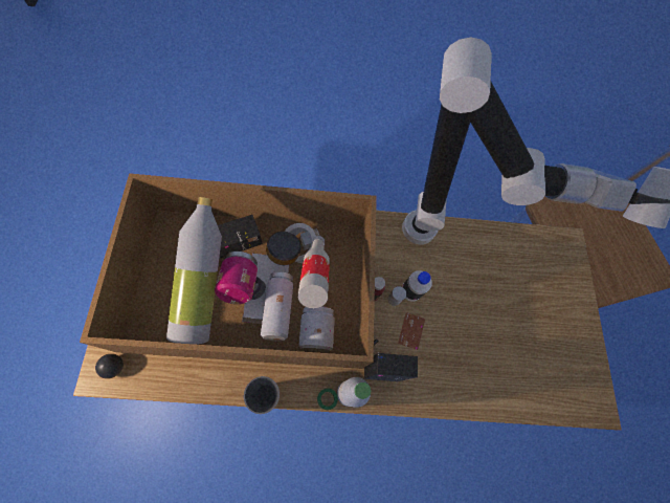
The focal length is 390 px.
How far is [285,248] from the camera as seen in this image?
3.148 ft

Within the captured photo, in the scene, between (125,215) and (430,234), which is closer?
(125,215)

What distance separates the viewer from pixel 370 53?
2270 mm

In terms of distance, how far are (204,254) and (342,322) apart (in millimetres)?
396

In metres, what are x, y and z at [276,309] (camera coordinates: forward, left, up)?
(0.873, 0.131, -0.131)

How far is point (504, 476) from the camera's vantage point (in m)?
1.51

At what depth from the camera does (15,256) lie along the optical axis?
65.88 inches

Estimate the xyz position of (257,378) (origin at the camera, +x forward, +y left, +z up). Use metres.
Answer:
(0.844, 0.170, -0.277)

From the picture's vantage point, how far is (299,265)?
1.05 m

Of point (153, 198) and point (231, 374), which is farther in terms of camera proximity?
point (153, 198)

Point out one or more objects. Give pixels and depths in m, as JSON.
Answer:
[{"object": "card", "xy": [411, 331], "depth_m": 1.016}, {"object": "bottle", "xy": [314, 276], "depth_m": 0.795}, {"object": "jar", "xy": [277, 306], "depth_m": 0.877}]

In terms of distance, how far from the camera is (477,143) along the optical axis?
6.878 ft

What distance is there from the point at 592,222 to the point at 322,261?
1141mm

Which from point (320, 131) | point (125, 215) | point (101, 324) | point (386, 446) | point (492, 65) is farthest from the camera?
point (492, 65)

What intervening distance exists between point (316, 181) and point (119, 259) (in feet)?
3.84

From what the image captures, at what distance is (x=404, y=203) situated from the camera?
75.70 inches

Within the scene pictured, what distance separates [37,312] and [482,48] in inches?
73.02

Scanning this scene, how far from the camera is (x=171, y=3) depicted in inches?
90.08
